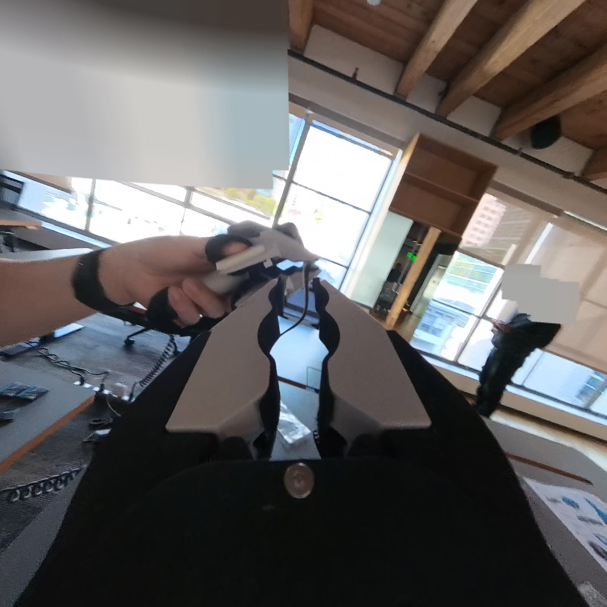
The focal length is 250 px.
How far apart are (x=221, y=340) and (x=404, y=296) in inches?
127.53

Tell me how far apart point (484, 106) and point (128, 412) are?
415.2 centimetres

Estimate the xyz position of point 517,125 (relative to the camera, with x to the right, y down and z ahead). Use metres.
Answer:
(2.198, -1.825, 2.613)

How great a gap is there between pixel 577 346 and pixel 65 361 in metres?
6.02

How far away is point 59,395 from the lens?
2.456 feet

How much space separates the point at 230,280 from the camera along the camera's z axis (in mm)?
237

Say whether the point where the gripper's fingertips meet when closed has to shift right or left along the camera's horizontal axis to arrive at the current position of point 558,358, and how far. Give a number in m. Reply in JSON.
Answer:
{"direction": "right", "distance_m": 4.009}

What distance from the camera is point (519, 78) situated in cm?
244.1

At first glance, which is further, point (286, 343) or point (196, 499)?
point (286, 343)

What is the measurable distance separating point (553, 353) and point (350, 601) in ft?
17.55

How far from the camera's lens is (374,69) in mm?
2796

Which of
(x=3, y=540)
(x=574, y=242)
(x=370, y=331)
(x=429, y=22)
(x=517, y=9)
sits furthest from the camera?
(x=574, y=242)

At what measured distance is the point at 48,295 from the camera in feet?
0.78

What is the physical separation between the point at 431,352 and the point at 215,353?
4.54 metres

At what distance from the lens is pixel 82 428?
4.545 ft

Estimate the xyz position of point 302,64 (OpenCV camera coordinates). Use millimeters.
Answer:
(-9, -2594, 2765)

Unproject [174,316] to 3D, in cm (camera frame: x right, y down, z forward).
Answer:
(-11.4, 1.2, 22.5)

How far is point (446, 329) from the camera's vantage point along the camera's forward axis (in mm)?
3934

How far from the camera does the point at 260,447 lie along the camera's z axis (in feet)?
1.26

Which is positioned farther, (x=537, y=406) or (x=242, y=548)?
(x=537, y=406)

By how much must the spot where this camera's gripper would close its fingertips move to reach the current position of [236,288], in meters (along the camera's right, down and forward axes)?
(-0.062, -0.001, 0.088)

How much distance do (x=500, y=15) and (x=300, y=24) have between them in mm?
1656

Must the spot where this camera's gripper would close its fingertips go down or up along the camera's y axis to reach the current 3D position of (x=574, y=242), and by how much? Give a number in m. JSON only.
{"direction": "up", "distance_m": 0.785}

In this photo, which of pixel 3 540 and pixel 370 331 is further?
pixel 3 540

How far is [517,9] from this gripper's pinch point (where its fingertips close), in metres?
3.23

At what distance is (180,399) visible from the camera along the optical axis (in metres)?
0.07

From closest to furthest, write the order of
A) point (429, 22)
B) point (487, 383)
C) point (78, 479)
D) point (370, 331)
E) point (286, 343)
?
point (370, 331), point (78, 479), point (286, 343), point (429, 22), point (487, 383)
